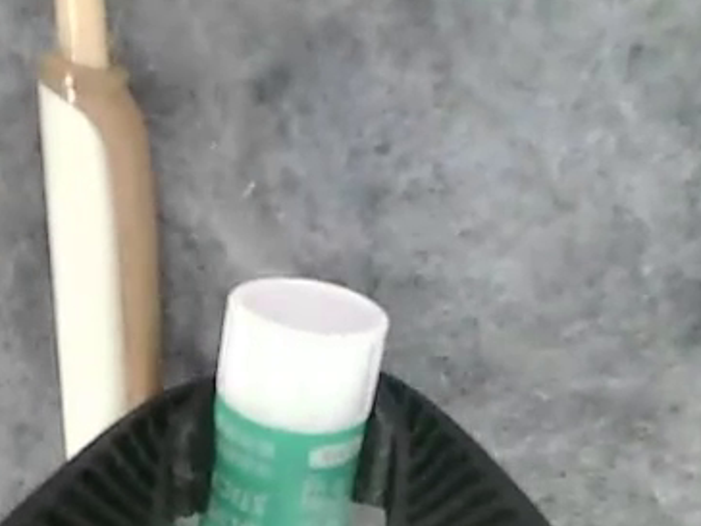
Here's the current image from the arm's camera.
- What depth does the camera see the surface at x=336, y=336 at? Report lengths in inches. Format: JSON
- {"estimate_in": 4.2}
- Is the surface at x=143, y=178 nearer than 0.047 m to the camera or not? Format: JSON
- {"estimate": false}
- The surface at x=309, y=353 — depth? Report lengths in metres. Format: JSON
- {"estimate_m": 0.108}
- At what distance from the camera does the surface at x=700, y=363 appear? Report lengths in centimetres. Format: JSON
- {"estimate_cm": 13.0}
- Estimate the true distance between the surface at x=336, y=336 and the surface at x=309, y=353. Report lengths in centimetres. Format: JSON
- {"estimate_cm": 0.4}
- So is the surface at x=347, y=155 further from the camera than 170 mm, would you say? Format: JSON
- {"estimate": false}
